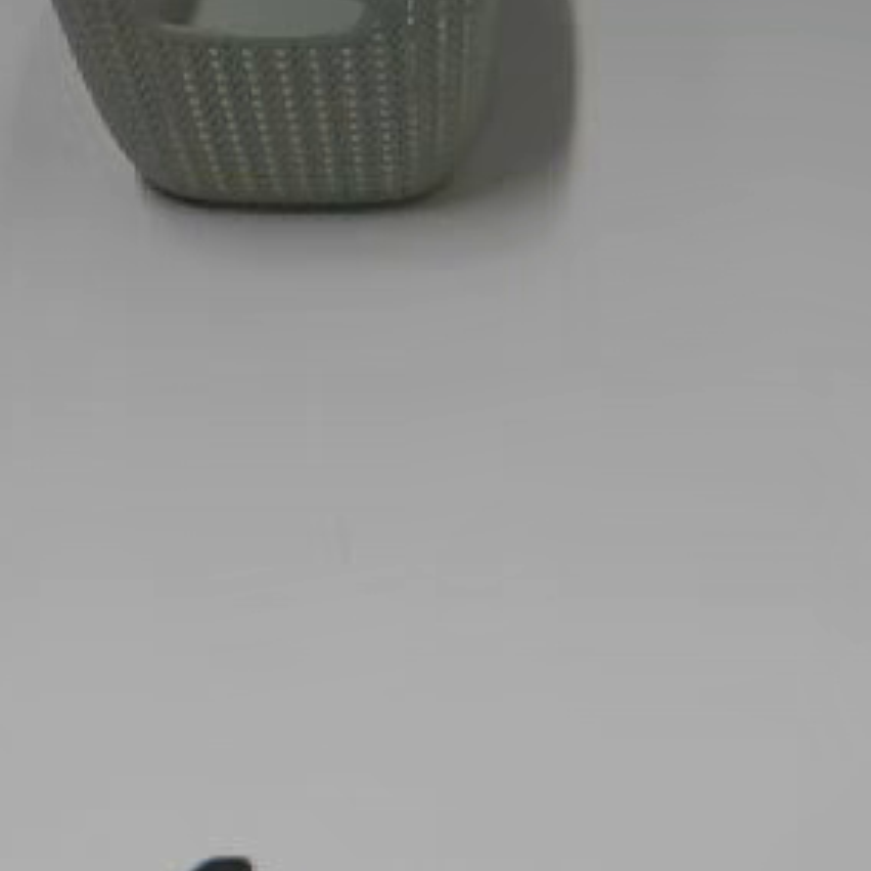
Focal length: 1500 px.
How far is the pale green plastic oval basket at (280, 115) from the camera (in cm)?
49.6
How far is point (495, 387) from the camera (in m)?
0.483
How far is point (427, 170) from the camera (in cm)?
53.1
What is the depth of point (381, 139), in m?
0.512
